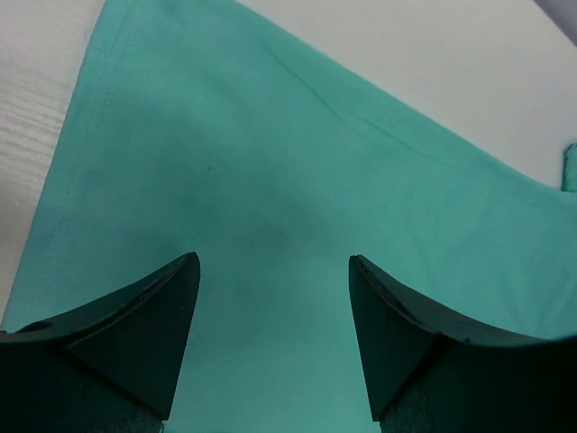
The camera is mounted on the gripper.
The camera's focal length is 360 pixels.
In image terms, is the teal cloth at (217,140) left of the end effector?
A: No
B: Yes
B
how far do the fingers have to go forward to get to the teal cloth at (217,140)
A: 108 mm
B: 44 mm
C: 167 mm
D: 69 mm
D
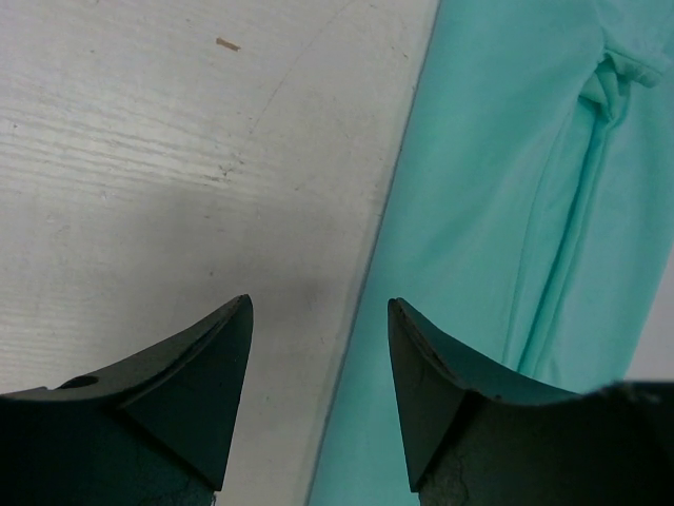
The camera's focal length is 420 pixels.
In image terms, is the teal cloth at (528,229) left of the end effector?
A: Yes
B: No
B
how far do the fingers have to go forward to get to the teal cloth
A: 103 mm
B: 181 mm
A
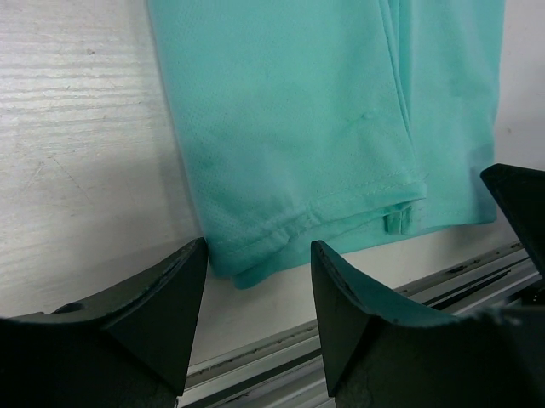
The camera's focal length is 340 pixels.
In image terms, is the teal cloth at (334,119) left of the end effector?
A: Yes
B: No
B
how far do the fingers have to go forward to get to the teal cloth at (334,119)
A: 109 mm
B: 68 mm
B
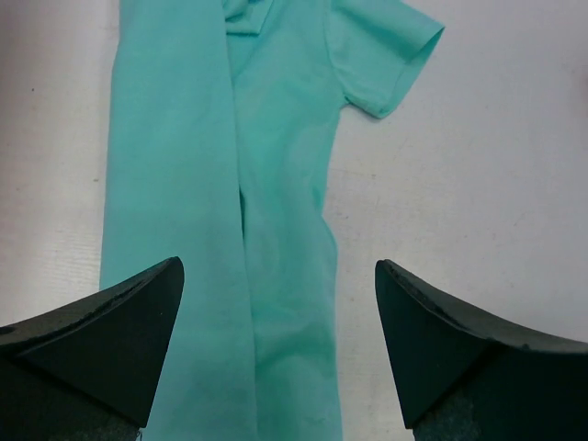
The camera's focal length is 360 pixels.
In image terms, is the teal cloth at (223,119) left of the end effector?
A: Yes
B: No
A
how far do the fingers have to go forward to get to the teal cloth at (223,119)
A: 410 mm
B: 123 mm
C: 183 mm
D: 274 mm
C
